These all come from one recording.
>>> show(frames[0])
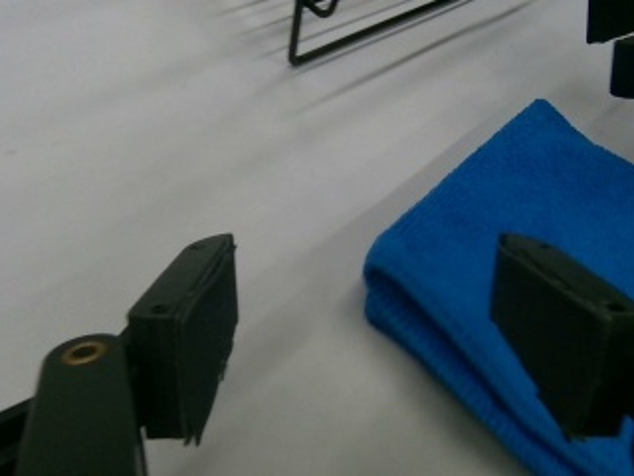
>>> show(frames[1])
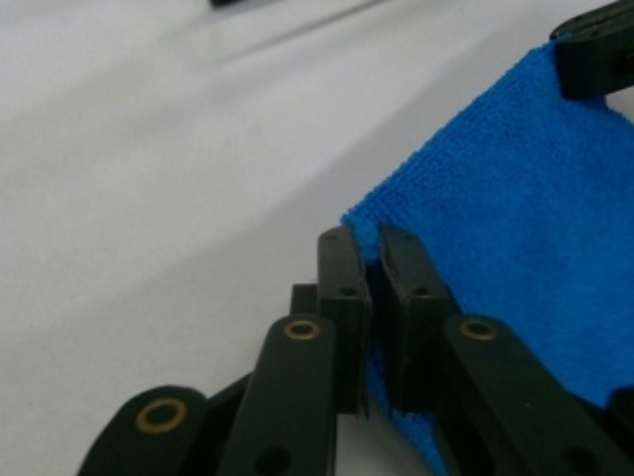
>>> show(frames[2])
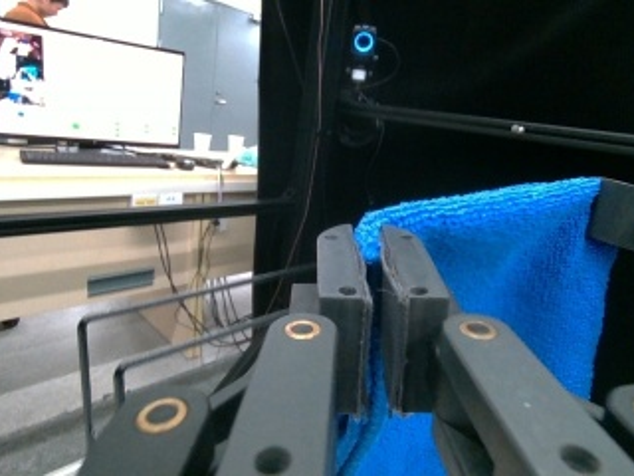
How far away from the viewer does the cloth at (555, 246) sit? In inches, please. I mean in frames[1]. Roughly 5.6 inches.
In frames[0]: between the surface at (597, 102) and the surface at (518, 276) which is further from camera The surface at (597, 102).
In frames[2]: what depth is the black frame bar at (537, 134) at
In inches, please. Roughly 37.9 inches.
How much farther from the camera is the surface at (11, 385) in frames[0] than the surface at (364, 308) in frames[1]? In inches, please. 1.9 inches.
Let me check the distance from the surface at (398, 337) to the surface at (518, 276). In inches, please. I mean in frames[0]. Roughly 2.7 inches.
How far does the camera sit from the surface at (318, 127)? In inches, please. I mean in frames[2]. Roughly 51.4 inches.
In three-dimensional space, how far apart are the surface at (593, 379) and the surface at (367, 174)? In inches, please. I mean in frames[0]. Roughly 5.2 inches.
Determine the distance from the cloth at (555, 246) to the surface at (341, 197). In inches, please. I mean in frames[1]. Roughly 2.9 inches.
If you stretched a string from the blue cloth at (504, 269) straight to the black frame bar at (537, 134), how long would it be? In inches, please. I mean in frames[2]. Roughly 36.9 inches.
